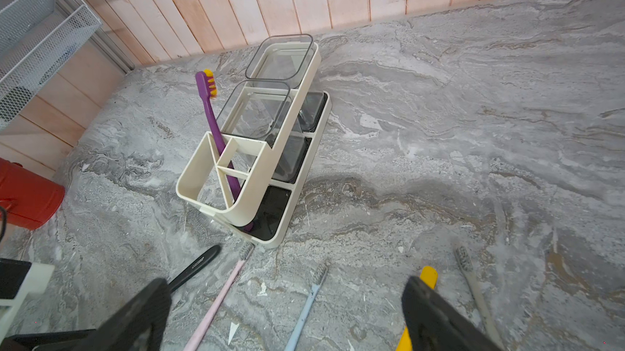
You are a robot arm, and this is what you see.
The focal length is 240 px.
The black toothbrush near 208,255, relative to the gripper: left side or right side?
Left for the black toothbrush near 208,255.
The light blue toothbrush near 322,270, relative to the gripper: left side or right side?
Right for the light blue toothbrush near 322,270.
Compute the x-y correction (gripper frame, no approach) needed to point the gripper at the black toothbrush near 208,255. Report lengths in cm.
The sideways and vertical offset from the gripper's axis to the black toothbrush near 208,255 is 10.7 cm left and 16.9 cm down.
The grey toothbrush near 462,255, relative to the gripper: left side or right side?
Right for the grey toothbrush near 462,255.
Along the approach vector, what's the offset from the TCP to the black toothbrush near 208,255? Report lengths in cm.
Something like 17.0 cm.
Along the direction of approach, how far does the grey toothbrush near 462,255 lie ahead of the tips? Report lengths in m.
Looks like 0.100 m.
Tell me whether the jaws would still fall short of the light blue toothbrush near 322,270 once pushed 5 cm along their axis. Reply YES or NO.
YES
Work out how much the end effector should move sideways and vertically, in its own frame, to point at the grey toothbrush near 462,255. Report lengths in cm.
The sideways and vertical offset from the gripper's axis to the grey toothbrush near 462,255 is 16.0 cm right and 9.0 cm down.
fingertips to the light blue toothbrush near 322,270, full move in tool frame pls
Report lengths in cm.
Shift 3.5 cm right, 13.1 cm down and 11.7 cm forward.
